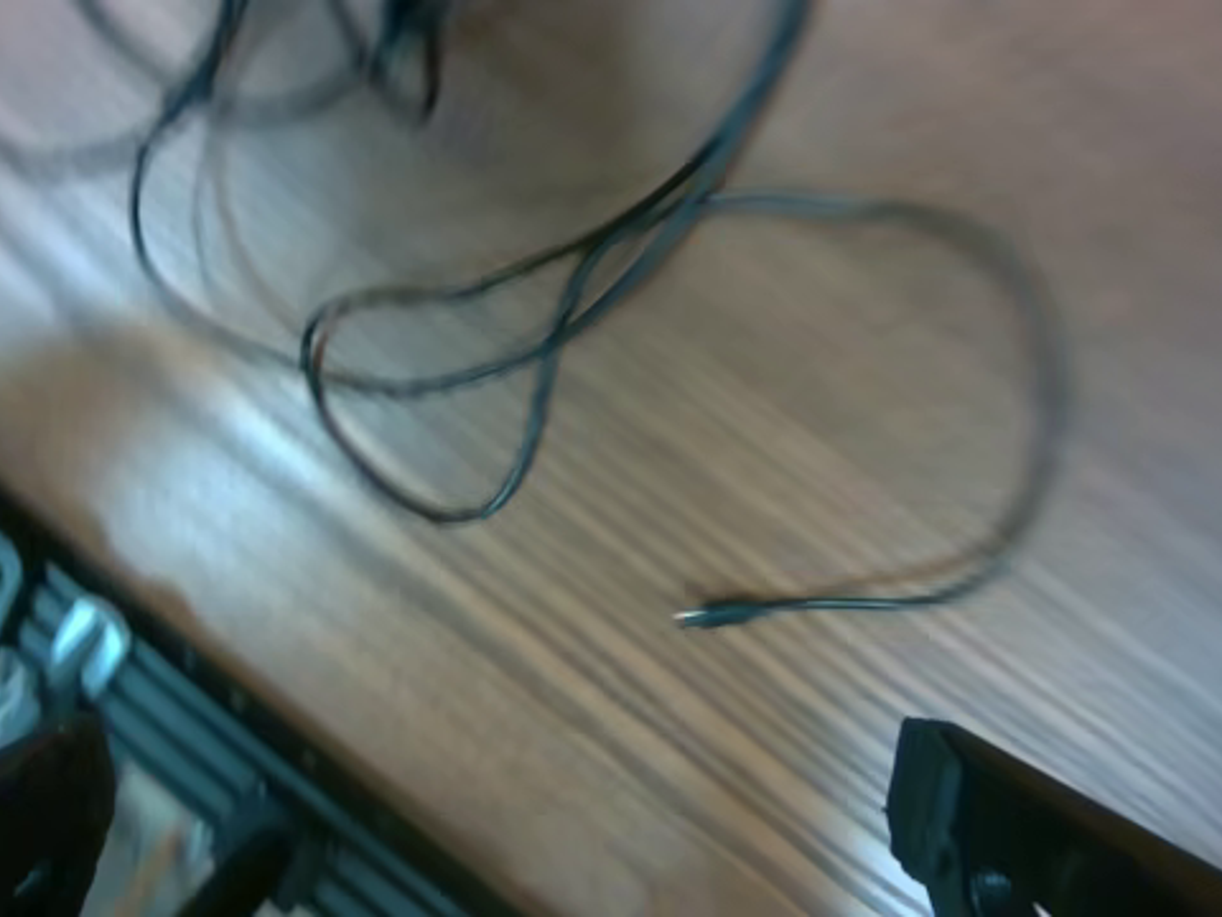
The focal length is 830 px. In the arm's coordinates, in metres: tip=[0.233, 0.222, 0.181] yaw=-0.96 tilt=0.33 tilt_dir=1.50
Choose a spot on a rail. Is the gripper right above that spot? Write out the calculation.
Rail: at (90, 648)
Spot straight below the gripper: (667, 440)
Gap right in the picture: about -0.231 m
Gap up in the picture: about -0.098 m
Picture right, in the arm's axes = (cos(yaw), sin(yaw)) = (cos(-0.96), sin(-0.96)) = (0.574, -0.819)
Picture up, in the arm's axes = (-sin(yaw), cos(yaw)) = (0.819, 0.574)
Move = gap right * picture right + gap up * picture up = -0.231 * (0.574, -0.819) + (-0.098) * (0.819, 0.574) = (-0.213, 0.133) m
New position = tip + move = (0.233, 0.222) + (-0.213, 0.133) = (0.020, 0.355) m
Distance to move = sqrt((-0.213)^2 + 0.133^2) = 0.251 m
Lined up (within 0.02 m)? 0.251 >= 0.02, so no
